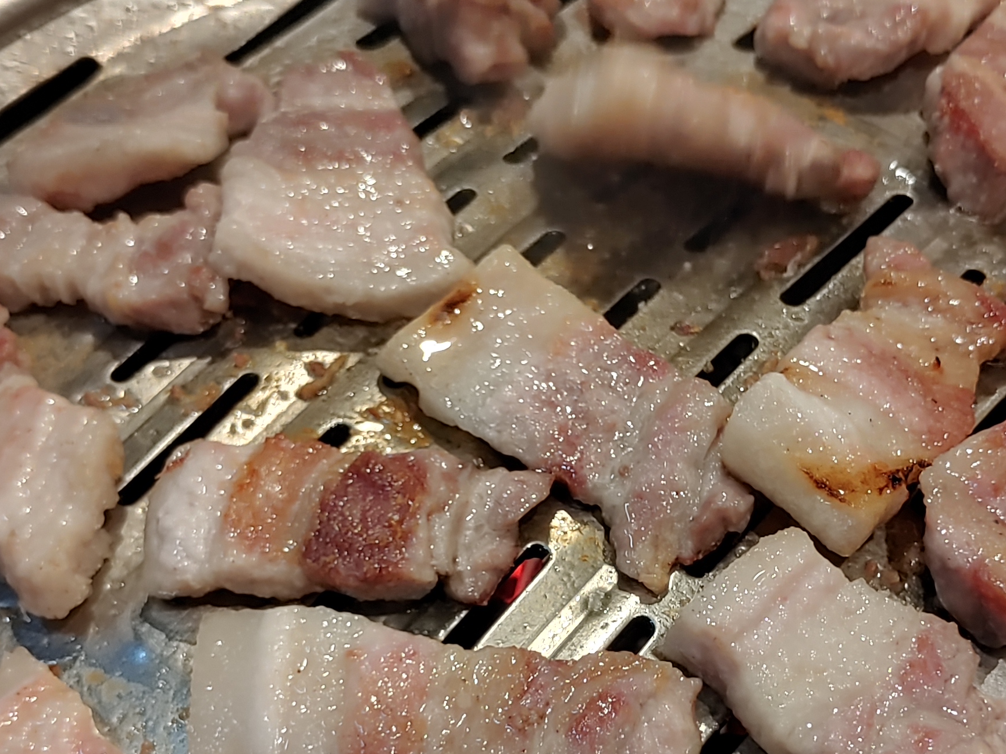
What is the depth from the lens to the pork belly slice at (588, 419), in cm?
27.2
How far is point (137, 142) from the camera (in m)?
0.320
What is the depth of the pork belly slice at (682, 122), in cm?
31.8
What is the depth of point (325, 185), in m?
0.297
